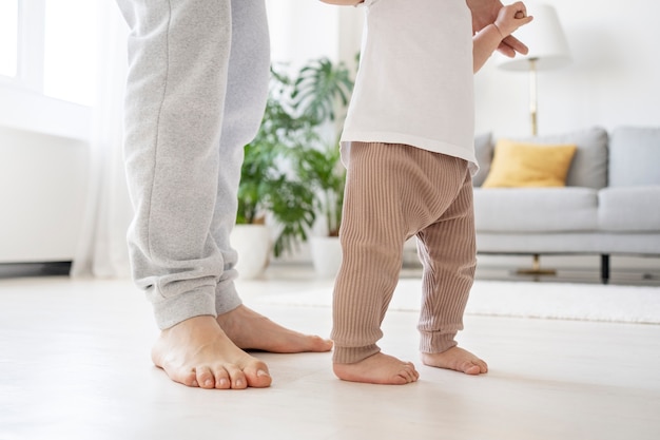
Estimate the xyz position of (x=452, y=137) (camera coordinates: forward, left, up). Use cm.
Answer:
(107, -18, 12)

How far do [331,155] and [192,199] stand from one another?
9.98 ft

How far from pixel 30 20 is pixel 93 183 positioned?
2.73ft

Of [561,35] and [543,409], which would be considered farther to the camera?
[561,35]

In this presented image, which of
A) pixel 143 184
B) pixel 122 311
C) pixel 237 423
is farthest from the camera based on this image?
pixel 122 311

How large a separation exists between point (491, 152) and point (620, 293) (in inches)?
69.8

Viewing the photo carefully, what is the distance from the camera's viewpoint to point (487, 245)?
3459 mm

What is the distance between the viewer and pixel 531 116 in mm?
4242

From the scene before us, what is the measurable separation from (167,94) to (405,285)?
78.4 inches

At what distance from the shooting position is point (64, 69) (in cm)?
372

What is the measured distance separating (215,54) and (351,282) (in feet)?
1.32

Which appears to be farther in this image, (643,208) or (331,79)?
(331,79)

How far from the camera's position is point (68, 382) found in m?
1.00

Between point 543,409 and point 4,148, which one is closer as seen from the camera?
point 543,409

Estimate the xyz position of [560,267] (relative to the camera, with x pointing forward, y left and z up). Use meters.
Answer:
(4.34, -1.40, -0.29)

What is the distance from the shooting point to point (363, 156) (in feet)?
3.43

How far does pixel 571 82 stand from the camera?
4.40m

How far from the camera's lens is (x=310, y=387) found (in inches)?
38.3

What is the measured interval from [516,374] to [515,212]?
7.72 feet

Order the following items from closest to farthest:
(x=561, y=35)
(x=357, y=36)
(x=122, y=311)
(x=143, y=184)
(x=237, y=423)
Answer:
(x=237, y=423) → (x=143, y=184) → (x=122, y=311) → (x=561, y=35) → (x=357, y=36)

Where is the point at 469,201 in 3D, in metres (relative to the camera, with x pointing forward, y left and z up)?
(1.17, -0.23, 0.03)

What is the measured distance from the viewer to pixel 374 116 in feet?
3.44

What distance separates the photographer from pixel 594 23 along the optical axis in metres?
4.37
